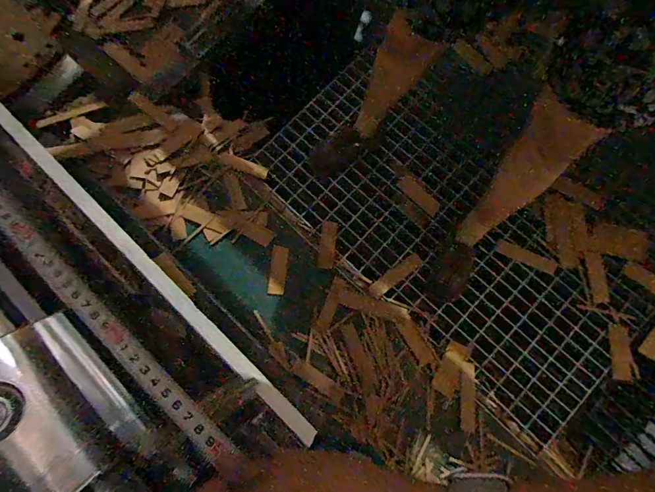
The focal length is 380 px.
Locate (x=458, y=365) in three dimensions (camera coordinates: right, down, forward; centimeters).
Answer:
(33.2, 30.4, 96.8)

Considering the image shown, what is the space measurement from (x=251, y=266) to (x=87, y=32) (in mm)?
839

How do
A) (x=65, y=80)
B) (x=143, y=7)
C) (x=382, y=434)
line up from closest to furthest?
(x=382, y=434), (x=65, y=80), (x=143, y=7)

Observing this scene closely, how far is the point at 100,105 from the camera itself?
3.714 feet

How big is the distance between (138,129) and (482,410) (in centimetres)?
119.1

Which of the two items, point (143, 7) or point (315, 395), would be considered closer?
point (315, 395)

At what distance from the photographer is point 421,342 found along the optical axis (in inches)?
38.90

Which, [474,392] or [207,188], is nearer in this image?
[474,392]

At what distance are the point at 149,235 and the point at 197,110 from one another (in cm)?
41.7

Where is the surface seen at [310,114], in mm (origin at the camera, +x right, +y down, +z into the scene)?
(-49, -382, 1106)

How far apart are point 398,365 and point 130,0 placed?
133.7 cm

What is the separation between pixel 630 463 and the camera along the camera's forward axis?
0.82 m

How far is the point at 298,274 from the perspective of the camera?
103.3 cm

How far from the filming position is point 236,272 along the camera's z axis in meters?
1.02

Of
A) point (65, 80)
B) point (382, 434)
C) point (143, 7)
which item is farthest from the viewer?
point (143, 7)

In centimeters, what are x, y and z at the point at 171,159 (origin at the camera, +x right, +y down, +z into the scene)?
(-45.3, -25.0, 110.9)

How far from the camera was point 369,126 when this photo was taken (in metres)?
1.07

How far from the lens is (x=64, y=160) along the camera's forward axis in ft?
3.12

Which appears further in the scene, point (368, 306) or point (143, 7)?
point (143, 7)

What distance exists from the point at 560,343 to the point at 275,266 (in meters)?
0.77

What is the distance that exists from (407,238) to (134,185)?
0.78 meters

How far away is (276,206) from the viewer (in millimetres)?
1073

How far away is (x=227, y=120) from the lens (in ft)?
3.81
